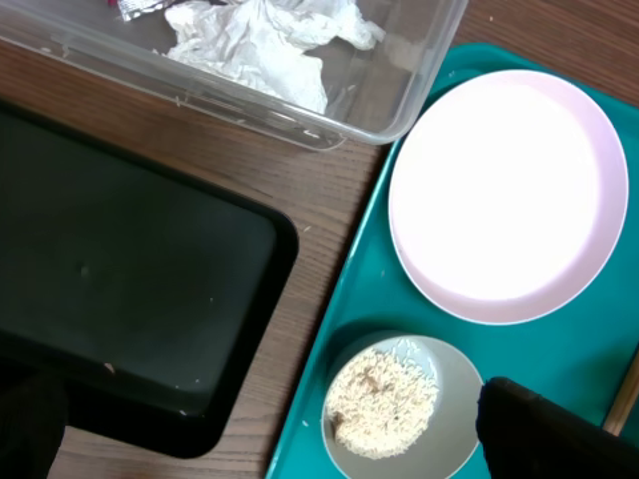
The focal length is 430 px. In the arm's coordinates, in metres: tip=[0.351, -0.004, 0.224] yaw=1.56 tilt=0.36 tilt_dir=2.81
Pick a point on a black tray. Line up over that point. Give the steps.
Black tray: at (49, 254)
Going straight down, the gripper lands at: (236, 249)
Error right in the picture ≈ -0.133 m
Error up in the picture ≈ -0.003 m
Picture right, in the arm's axes = (cos(yaw), sin(yaw)) = (cos(1.56), sin(1.56)) = (0.011, 1.000)
Picture up, in the arm's axes = (-sin(yaw), cos(yaw)) = (-1.000, 0.011)
Move = error right · picture right + error up · picture up = -0.133 · (0.011, 1.000) + (-0.003) · (-1.000, 0.011) = (0.002, -0.133) m
Target = tip + move = (0.351, -0.004) + (0.002, -0.133) = (0.353, -0.137) m
Distance to move = √(0.002² + (-0.133)²) = 0.133 m
Lined up before moving (within 0.02 m)? 0.133 ≥ 0.02, so no
